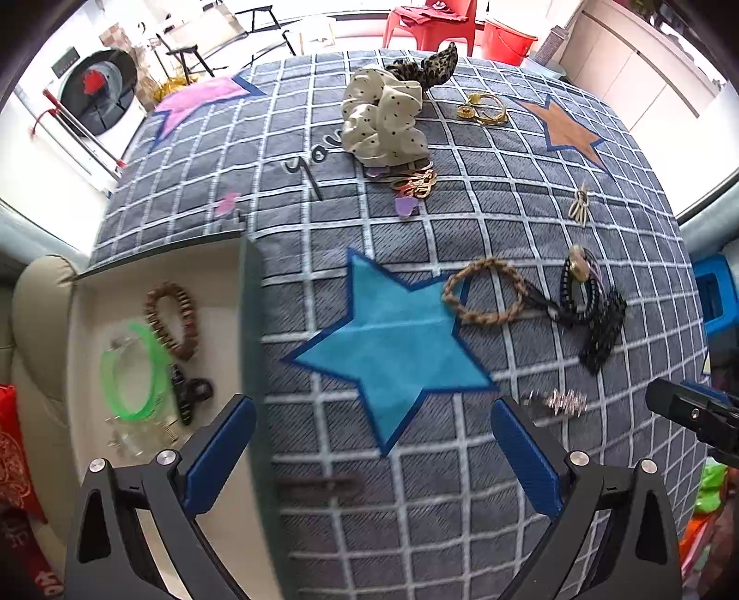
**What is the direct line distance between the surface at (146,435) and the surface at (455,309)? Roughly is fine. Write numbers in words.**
Twenty-five centimetres

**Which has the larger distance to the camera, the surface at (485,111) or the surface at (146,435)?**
The surface at (485,111)

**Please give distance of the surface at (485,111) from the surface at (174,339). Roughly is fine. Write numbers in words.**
Thirty-six centimetres

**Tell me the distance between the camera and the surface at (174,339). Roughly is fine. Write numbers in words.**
Seventeen centimetres

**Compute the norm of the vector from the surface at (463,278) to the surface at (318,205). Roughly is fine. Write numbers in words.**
Twelve centimetres

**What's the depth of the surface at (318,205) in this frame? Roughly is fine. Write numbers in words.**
Twenty centimetres

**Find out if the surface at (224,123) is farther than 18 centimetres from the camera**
Yep

